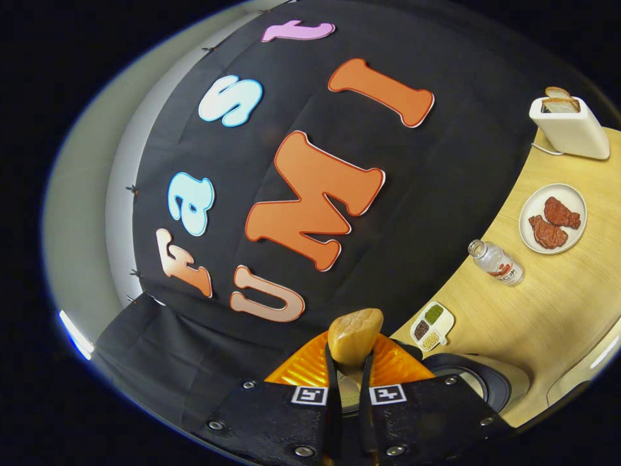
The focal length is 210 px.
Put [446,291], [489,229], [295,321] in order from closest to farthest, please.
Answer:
[489,229], [446,291], [295,321]

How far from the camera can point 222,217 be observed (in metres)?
0.625

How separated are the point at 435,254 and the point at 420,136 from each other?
40.9 centimetres

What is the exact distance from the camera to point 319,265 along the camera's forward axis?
0.632m

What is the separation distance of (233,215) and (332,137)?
38.6 cm

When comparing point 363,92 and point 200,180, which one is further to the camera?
point 200,180

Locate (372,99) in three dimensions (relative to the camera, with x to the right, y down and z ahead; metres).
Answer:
(0.141, -0.399, 0.424)

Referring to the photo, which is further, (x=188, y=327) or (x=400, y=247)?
(x=188, y=327)

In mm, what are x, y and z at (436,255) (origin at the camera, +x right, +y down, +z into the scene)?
(394, 80, 564)

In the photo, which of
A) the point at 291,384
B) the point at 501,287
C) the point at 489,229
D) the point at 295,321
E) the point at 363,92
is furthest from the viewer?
the point at 295,321

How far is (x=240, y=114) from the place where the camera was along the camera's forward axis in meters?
0.491

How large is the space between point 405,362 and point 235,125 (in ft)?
2.179

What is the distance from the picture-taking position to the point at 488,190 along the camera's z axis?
0.451m

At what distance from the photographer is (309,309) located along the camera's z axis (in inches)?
28.58

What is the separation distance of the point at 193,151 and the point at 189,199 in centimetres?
18.5

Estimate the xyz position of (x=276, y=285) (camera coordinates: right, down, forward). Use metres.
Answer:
(-0.123, 0.205, 0.699)

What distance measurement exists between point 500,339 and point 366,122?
2.272 feet

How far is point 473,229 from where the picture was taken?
50.9 centimetres

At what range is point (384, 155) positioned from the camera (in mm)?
481

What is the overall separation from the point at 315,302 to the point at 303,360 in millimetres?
650

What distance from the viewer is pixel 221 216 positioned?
624 millimetres

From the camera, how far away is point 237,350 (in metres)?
0.787

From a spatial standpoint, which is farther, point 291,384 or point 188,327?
point 188,327
